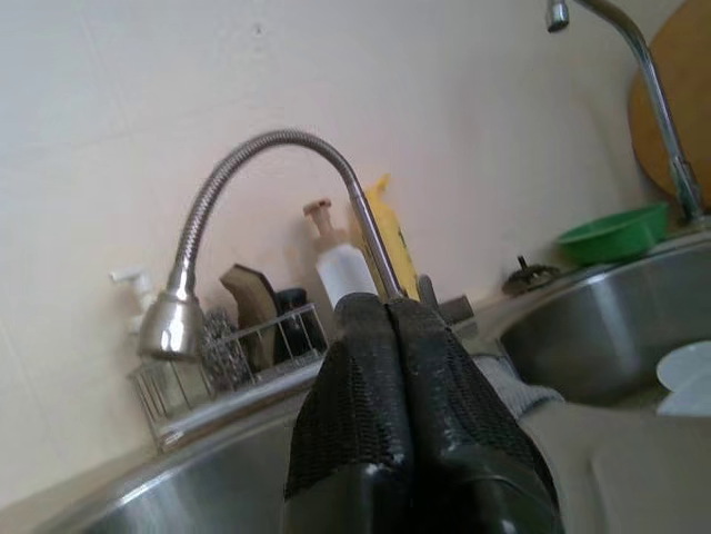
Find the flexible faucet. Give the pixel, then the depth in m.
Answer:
[268,140], 0.382 m

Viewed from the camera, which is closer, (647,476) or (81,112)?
(647,476)

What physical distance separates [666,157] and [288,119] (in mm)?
503

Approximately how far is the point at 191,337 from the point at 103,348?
27.3 cm

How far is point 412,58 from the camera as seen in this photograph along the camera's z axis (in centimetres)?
59.1

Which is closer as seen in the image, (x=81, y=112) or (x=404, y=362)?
(x=404, y=362)

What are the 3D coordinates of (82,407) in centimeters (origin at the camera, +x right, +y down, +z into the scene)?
(-29.0, 15.0, 47.2)

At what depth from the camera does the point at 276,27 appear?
1.823ft

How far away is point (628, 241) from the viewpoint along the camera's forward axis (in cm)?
51.5

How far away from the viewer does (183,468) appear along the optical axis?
1.319 feet

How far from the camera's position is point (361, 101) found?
1.871 ft

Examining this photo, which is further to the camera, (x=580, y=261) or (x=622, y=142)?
(x=622, y=142)

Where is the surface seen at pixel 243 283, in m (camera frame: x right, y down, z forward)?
(-0.113, 0.018, 0.445)

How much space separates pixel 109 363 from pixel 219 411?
141 mm

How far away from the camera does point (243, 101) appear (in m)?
0.538

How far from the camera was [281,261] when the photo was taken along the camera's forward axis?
529mm

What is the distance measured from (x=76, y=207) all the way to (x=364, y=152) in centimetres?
33.2

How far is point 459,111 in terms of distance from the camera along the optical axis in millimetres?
600
